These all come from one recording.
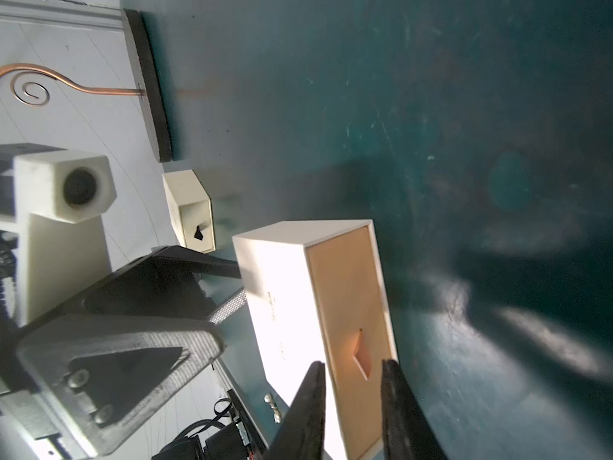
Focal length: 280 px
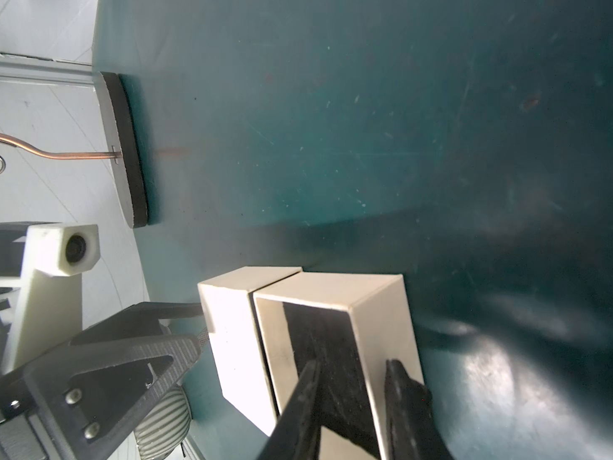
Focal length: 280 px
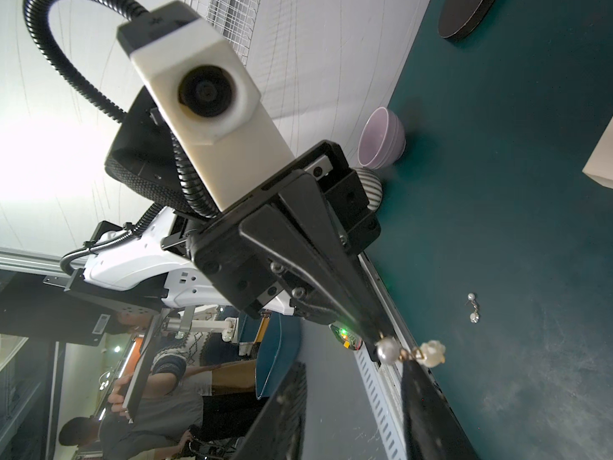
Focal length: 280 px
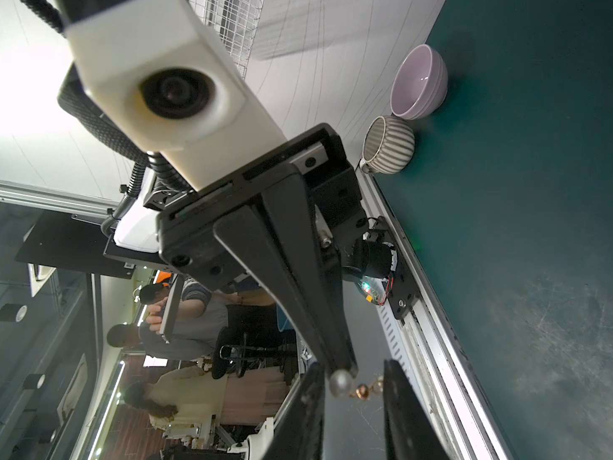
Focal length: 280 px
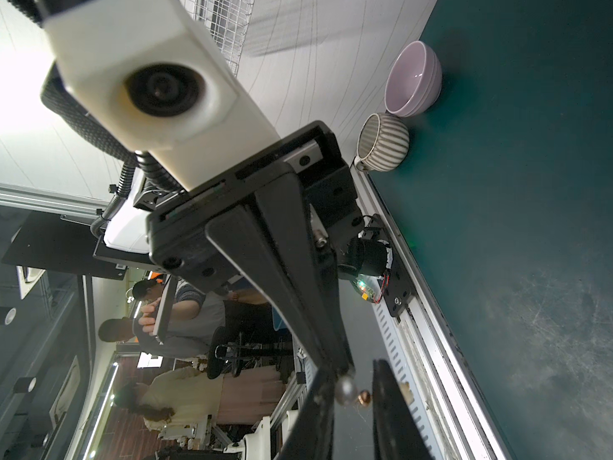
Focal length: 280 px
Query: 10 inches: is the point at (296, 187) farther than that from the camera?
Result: Nope
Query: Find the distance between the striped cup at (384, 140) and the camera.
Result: 18.9 inches
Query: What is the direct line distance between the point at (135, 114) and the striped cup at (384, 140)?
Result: 17.6 inches
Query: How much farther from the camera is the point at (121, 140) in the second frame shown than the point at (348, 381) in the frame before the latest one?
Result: 13.6 inches
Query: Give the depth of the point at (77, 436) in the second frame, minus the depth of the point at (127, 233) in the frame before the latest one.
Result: -8.2 inches
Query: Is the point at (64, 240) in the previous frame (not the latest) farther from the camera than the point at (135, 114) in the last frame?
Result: Yep
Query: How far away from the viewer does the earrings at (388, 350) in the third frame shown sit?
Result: 3.7 inches
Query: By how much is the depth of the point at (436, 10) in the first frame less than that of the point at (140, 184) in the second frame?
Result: 15.1 inches
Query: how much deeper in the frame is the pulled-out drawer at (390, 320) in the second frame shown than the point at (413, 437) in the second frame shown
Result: 1.8 inches
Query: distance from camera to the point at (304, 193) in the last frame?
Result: 4.7 inches
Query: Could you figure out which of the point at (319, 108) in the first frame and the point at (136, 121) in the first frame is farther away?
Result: The point at (136, 121) in the first frame
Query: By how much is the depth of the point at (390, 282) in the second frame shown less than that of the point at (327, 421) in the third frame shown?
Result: 17.5 inches
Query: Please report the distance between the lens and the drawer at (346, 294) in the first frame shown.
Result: 4.4 inches
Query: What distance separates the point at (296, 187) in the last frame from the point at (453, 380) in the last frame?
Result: 13.8 inches
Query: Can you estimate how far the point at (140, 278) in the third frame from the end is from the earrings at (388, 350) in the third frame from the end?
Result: 15.1 inches
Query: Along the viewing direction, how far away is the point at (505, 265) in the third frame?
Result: 11.1 inches
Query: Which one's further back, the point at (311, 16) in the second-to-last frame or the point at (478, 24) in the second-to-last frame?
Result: The point at (311, 16) in the second-to-last frame
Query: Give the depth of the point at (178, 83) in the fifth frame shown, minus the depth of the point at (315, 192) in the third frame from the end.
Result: -1.5 inches
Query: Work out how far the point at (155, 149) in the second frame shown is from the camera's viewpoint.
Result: 15.2 inches
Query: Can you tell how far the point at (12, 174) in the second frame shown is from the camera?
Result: 23.8 inches
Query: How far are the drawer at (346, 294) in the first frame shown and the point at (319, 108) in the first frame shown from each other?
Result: 3.3 inches
